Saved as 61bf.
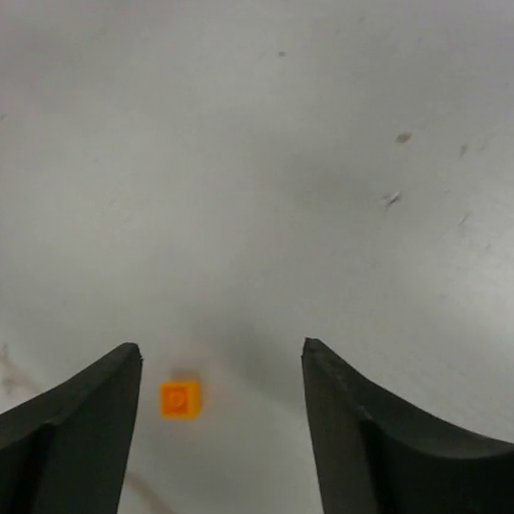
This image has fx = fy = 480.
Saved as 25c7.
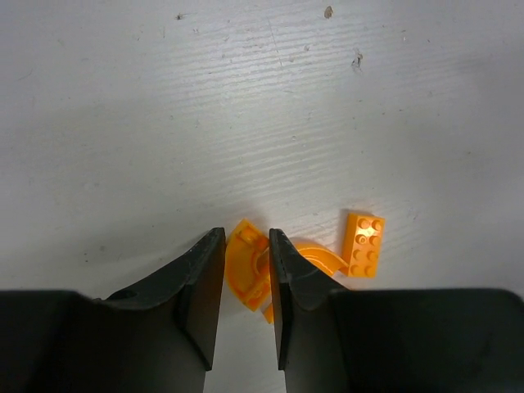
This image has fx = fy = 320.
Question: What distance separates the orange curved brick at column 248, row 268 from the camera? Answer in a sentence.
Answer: The orange curved brick at column 248, row 268 has a depth from the camera of 15.2cm.

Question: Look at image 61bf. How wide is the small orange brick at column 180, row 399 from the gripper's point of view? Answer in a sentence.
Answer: A gripper closing on the small orange brick at column 180, row 399 needs an opening of about 1.9cm.

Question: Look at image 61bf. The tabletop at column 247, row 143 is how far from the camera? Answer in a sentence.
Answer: The distance between the lens and the tabletop at column 247, row 143 is 22.3cm.

